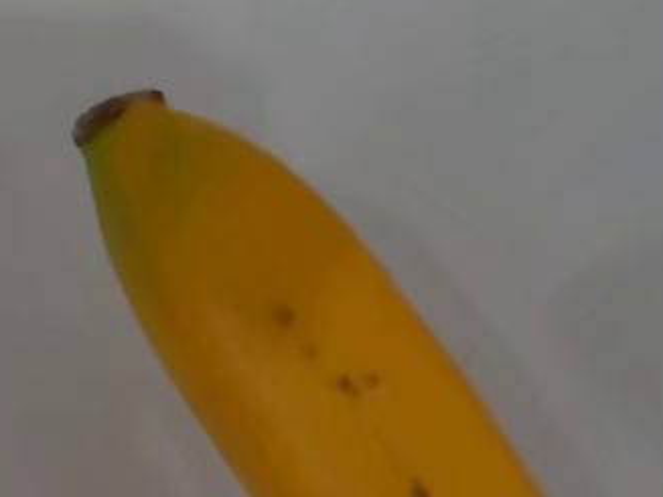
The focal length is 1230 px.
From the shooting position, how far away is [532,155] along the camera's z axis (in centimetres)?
25.0

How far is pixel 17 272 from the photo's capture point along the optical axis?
8.60 inches

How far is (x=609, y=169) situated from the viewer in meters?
0.253

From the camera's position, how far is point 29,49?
0.225 m

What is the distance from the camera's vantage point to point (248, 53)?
0.236 m

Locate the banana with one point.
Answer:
[374,479]

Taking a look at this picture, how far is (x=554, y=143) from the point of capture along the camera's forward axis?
25.1cm

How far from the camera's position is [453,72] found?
0.815 ft

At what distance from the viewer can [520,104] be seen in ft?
0.823
